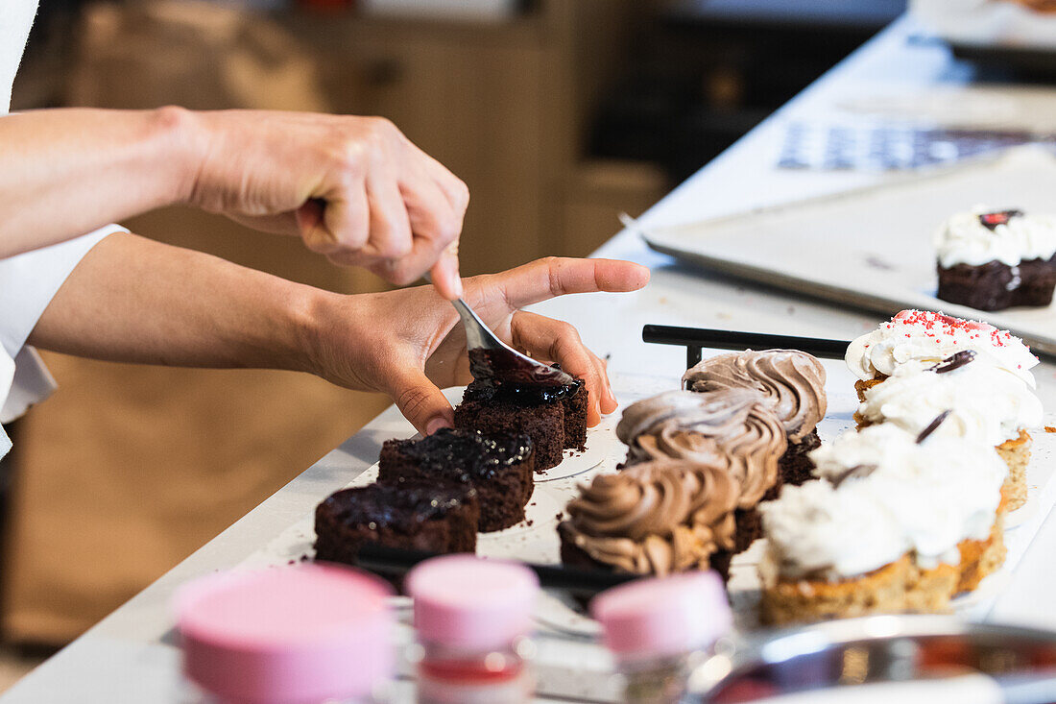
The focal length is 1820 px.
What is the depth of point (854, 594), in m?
0.69
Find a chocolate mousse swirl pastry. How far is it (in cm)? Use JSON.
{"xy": [655, 517], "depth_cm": 71.7}
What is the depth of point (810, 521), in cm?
69.4
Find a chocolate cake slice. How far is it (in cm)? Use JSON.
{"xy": [398, 518], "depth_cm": 73.5}
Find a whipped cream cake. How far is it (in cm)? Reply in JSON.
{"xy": [884, 526], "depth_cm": 69.5}
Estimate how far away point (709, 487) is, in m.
0.74
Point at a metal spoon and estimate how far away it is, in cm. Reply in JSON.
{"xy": [502, 353], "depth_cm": 89.8}
